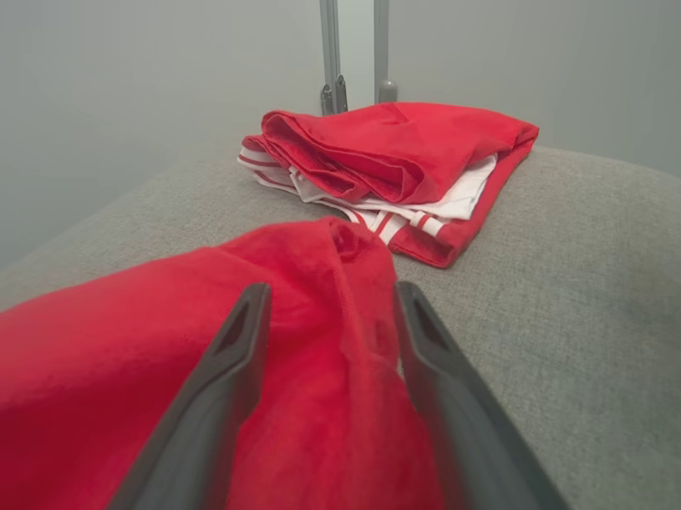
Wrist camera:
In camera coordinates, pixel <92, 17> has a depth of 0.509 m.
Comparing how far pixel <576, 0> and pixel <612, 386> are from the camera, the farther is pixel <576, 0>.
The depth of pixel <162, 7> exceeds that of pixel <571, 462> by 0.435 m.
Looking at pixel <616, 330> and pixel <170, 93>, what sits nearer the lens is pixel <616, 330>.
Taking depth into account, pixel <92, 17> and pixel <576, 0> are 0.802 m apart.
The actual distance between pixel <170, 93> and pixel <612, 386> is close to 0.674 m.
